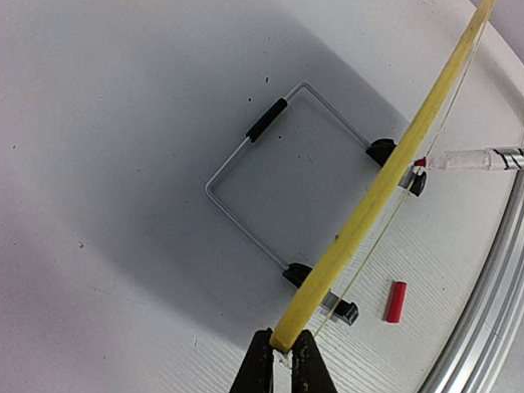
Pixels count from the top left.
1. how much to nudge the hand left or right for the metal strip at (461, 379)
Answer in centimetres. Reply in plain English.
To line the gripper up with the metal strip at (461, 379), it needs to move 19.3 cm right.
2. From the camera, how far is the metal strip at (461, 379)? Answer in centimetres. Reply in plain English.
From the viewpoint of this photo, the metal strip at (461, 379) is 29.5 cm away.
